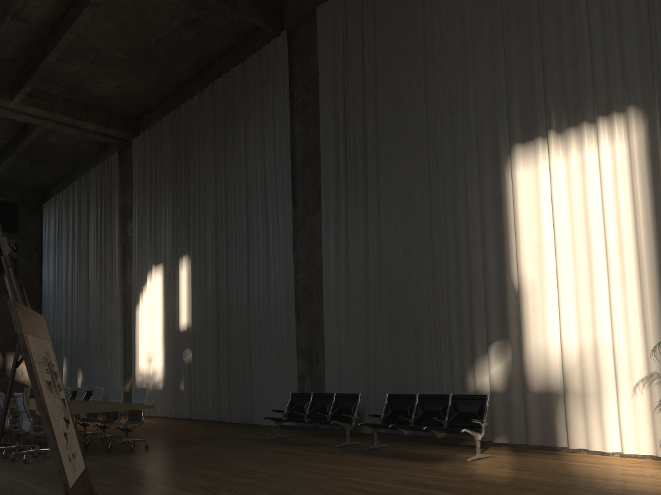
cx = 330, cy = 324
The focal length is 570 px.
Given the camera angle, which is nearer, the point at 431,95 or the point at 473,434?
the point at 473,434

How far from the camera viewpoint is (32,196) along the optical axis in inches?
957

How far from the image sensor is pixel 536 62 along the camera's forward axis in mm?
8138

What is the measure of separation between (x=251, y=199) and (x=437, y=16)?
18.5 feet

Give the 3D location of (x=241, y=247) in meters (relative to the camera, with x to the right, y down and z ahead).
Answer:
(-2.09, -1.81, 13.35)

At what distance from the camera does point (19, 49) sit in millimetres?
13996

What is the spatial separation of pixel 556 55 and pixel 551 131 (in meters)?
1.11

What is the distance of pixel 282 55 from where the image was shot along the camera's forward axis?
12.5 m

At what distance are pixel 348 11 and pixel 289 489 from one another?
9.34m

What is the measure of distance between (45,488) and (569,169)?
25.2 ft

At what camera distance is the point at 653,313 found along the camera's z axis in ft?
22.6

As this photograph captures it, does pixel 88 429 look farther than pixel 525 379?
Yes

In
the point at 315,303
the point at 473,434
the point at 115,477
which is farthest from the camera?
the point at 315,303

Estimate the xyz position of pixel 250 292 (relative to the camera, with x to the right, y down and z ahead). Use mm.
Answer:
(-1831, -732, 13032)

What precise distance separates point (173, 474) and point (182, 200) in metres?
10.3

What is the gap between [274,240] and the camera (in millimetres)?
12451

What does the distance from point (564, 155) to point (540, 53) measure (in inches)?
63.2

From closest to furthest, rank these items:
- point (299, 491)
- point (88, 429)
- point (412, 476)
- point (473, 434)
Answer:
point (299, 491)
point (412, 476)
point (473, 434)
point (88, 429)

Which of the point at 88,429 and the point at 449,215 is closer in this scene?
the point at 449,215

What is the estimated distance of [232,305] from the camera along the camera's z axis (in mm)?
13518

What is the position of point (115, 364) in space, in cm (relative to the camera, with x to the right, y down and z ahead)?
(-692, 130, 1823)

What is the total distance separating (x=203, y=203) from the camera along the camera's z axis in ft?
48.0

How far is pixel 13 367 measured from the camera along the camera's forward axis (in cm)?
253
